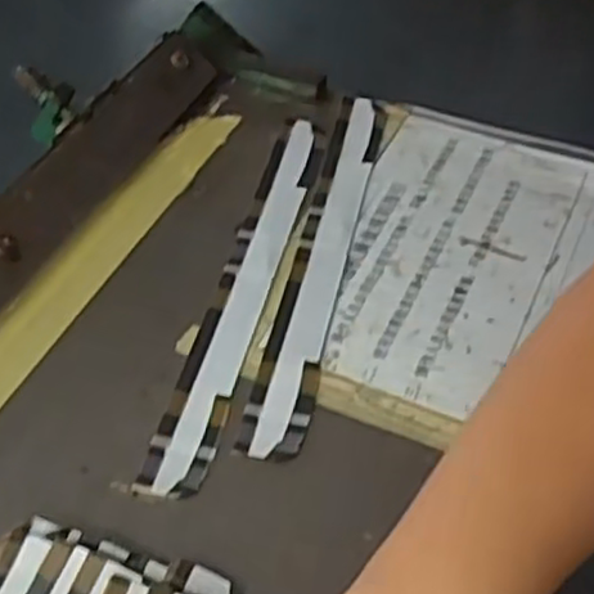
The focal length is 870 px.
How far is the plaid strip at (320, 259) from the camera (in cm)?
46.8
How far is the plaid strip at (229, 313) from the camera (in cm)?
45.8
